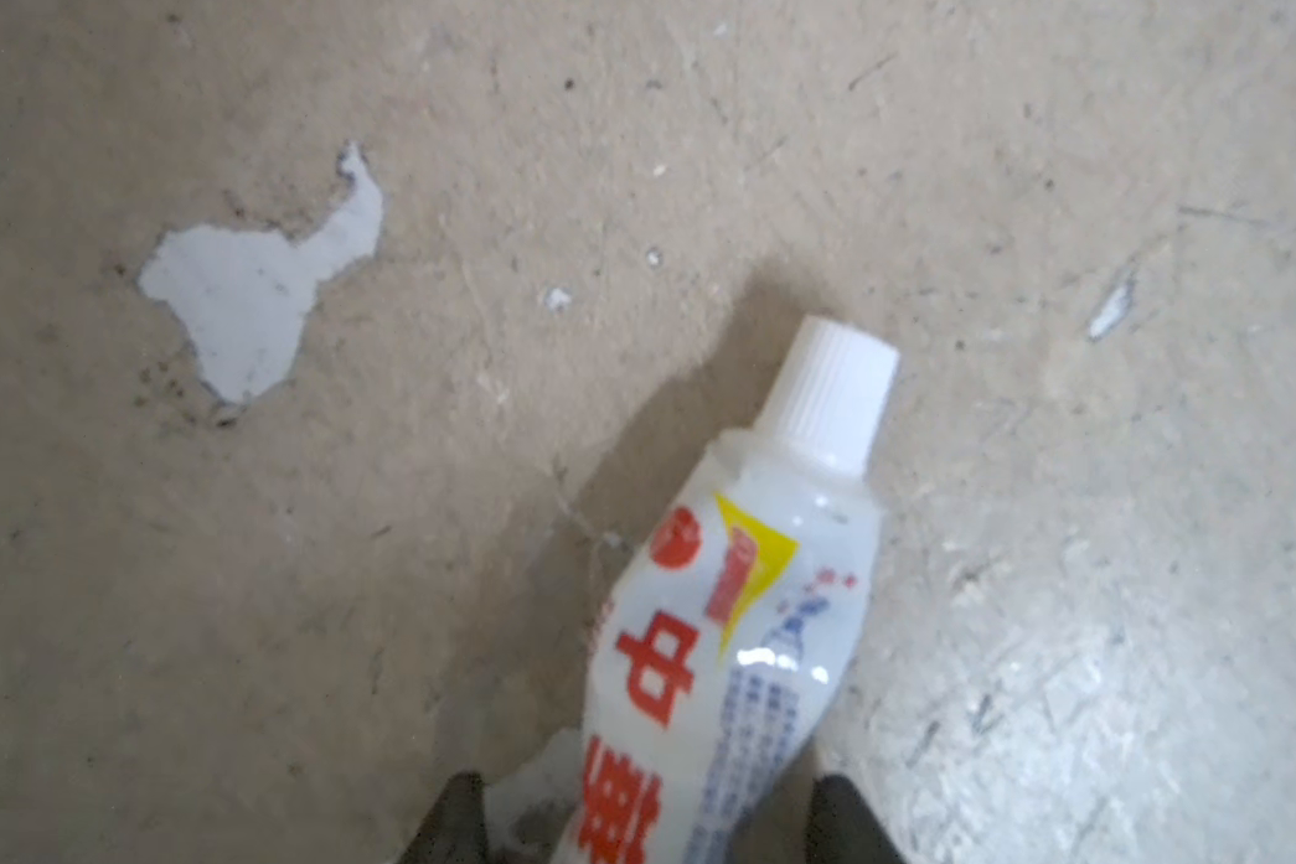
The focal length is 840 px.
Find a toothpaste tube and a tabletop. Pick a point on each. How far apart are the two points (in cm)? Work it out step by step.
Toothpaste tube: at (718, 655), depth ≈ 8.1 cm
Tabletop: at (1140, 10), depth ≈ 9.8 cm
Gap in the image plane ≈ 8.3 cm
Depth gap = 9.8 − 8.1 = 1.7 cm
Distance = √(gap in the image plane² + depth gap²) = √(8.3² + 1.7²) = 8.5 cm
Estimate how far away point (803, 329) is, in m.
0.096
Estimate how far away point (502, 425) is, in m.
0.099
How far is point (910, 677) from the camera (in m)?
0.099
